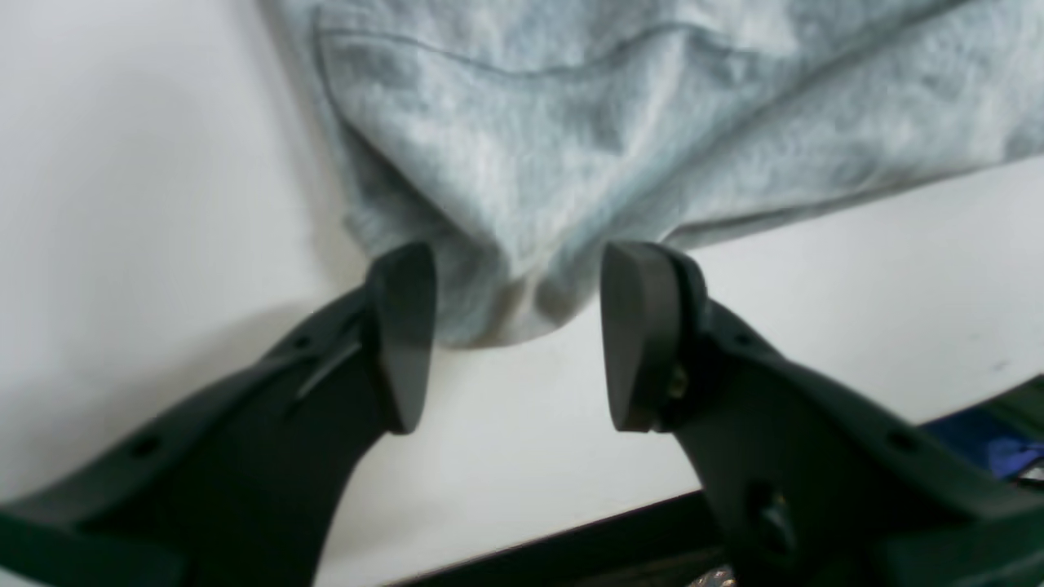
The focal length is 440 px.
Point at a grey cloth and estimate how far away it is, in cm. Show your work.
Location: (552, 125)
Edges: (342, 172), (960, 172)
Apparent size = 960 - 342 = 618 px
True size ~ 21.4 cm
Distance from the camera = focal length * true size / apparent size = 440 * 21.4 / 618 = 15.2 cm
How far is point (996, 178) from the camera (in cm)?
15.0
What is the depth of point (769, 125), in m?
0.142
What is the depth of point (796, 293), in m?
0.162
